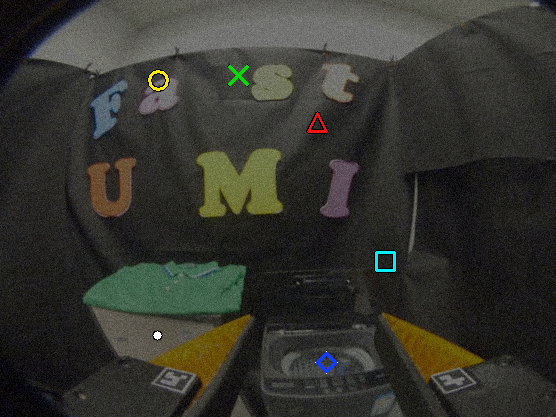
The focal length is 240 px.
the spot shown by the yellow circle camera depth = 99.3cm
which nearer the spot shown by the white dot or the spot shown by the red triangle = the spot shown by the white dot
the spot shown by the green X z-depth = 102.7cm
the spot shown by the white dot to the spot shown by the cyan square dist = 105.6cm
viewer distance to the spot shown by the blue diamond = 68.2cm
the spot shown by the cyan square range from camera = 110.2cm
